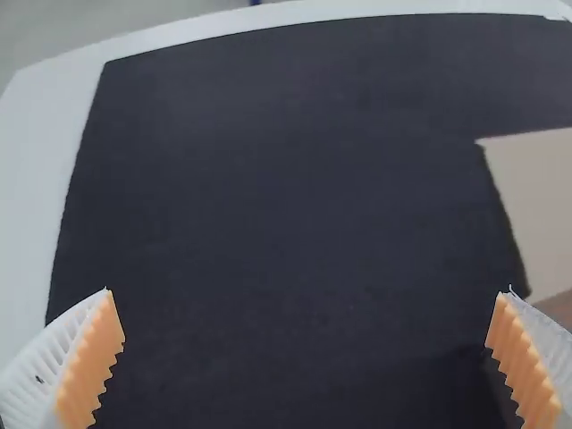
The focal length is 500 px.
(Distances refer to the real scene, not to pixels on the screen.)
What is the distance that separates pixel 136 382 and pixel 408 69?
1.910 ft

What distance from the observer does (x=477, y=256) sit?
456mm

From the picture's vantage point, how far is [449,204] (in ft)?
1.67

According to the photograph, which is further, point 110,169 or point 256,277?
point 110,169

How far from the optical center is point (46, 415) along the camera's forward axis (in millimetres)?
79

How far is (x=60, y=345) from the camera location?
0.10 meters

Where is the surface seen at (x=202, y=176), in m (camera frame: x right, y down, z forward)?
(-0.122, -0.054, 0.559)

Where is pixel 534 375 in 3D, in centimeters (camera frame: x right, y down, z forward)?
(5.2, 3.5, 9.8)

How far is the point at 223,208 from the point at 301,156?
11.6 centimetres

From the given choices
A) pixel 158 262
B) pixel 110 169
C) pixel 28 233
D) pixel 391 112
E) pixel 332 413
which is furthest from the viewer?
pixel 391 112

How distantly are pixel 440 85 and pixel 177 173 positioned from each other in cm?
39.2

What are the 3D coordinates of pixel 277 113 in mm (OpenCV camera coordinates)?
(-41, -146, 639)

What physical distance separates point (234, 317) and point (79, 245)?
21.0 centimetres

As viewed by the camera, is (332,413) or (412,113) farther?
(412,113)

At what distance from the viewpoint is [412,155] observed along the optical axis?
56.7cm

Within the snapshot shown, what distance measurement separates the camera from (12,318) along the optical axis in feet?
1.41

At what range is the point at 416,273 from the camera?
0.45 m

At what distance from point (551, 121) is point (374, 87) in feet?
0.87

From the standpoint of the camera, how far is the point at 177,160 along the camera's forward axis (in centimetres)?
58.4

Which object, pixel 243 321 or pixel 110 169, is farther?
pixel 110 169

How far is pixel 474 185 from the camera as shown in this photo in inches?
20.73

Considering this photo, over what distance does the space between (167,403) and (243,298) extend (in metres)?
0.12

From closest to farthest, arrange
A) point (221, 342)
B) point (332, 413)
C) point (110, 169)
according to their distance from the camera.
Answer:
point (332, 413)
point (221, 342)
point (110, 169)
